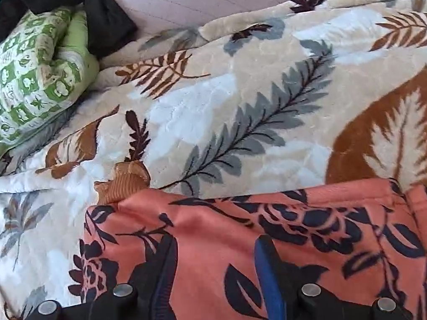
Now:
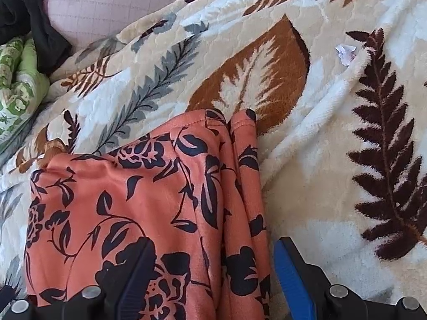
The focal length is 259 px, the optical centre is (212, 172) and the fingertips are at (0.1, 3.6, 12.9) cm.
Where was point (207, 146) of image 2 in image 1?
[421, 245]
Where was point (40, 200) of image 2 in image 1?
[104, 251]
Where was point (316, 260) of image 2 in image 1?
out of view
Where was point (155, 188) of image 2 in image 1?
[346, 289]
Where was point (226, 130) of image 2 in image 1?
[409, 211]
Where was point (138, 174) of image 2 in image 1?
[314, 262]
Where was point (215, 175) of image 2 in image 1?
out of view
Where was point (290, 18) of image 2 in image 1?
out of view
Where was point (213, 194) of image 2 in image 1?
out of view
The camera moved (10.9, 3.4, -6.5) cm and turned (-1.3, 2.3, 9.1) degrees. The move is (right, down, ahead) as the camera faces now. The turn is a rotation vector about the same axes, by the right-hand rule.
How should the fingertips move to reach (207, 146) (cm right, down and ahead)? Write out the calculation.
Same point in image 1: (421, 245)
Lens distortion: too large to triangulate
Depth: about 16.5 cm
Right of the camera = (x - centre x) * depth / focal length = (207 - 212) * 16.5 / 259 = -0.3 cm
Down from the camera = (y - centre y) * depth / focal length = (146 - 172) * 16.5 / 259 = -1.7 cm
From the fingertips = (right, down, depth) - fingertips = (-0.3, -1.7, 16.5) - (0.1, 3.6, 12.9) = (-0.4, -5.3, 3.6) cm
Between the fingers? no
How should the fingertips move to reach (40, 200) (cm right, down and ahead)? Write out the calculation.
Same point in image 1: (104, 251)
Lens distortion: too large to triangulate
Depth: about 22.8 cm
Right of the camera: about -18.1 cm
Down from the camera: about 2.9 cm
From the fingertips = (right, down, depth) - fingertips = (-18.1, 2.9, 22.8) - (0.1, 3.6, 12.9) = (-18.2, -0.7, 9.9) cm
Between the fingers? no
